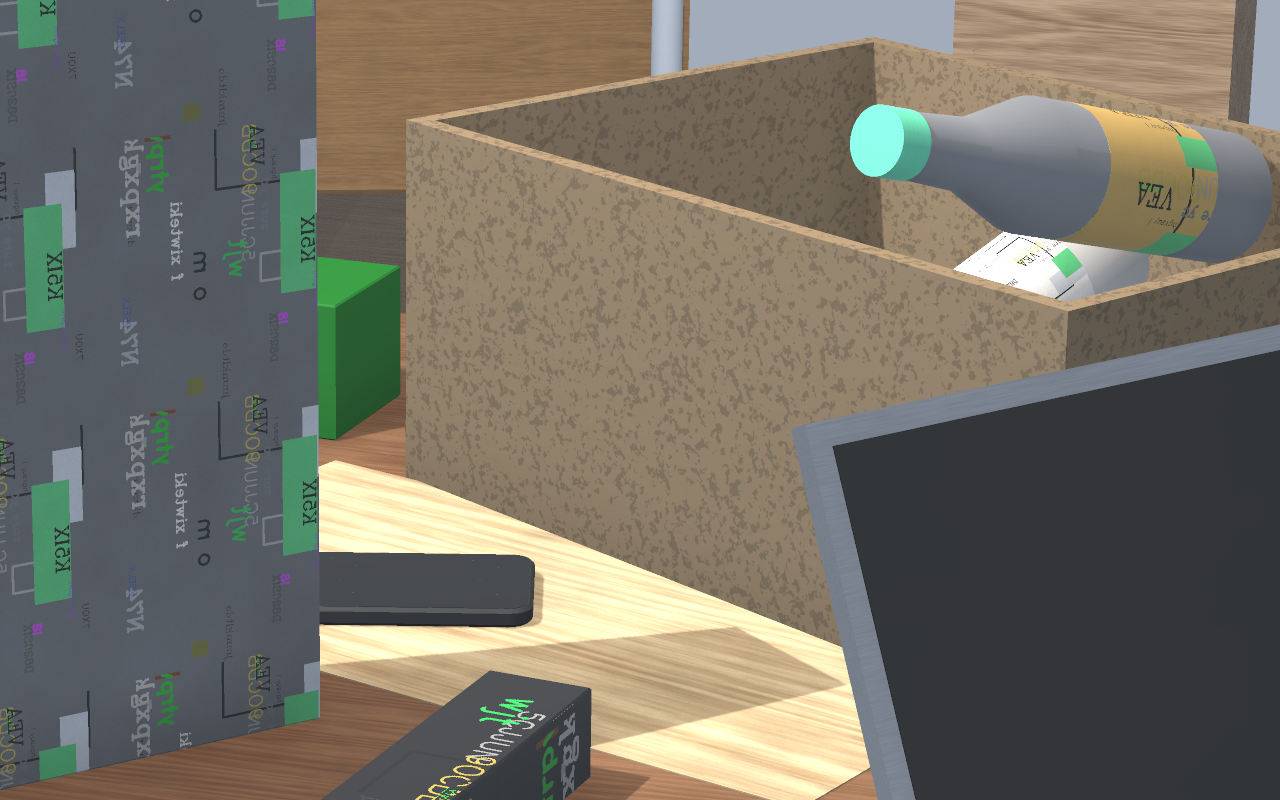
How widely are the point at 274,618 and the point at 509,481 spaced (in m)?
0.27

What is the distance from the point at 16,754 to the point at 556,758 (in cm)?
20.1

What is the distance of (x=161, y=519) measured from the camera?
4.757 feet

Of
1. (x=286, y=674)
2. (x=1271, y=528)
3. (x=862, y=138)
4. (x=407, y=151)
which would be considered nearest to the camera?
(x=1271, y=528)

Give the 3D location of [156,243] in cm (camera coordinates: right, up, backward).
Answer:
(-17.7, 5.7, -141.8)

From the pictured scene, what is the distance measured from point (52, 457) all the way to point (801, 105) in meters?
0.60

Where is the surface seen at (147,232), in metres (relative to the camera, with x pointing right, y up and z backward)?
(-0.180, 0.061, -1.415)

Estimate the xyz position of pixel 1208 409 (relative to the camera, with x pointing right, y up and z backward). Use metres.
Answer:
(0.201, -0.003, -1.371)

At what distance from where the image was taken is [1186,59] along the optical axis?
2985 millimetres

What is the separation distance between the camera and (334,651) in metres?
1.58

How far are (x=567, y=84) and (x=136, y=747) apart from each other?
2.04m

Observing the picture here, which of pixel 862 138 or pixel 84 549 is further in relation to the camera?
pixel 862 138

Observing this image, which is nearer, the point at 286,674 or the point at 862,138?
the point at 286,674

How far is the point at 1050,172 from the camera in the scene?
1639 millimetres

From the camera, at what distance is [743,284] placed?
5.257ft

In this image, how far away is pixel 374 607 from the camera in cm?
161.0

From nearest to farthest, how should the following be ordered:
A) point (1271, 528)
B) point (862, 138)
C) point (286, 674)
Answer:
1. point (1271, 528)
2. point (286, 674)
3. point (862, 138)

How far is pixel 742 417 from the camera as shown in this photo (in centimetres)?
161.8

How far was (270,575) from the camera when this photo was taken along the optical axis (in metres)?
1.48

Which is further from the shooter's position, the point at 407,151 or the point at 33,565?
the point at 407,151

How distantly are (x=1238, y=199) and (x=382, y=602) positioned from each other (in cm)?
42.5

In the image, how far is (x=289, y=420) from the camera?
4.825 feet

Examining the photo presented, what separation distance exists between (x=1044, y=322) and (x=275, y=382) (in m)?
0.29
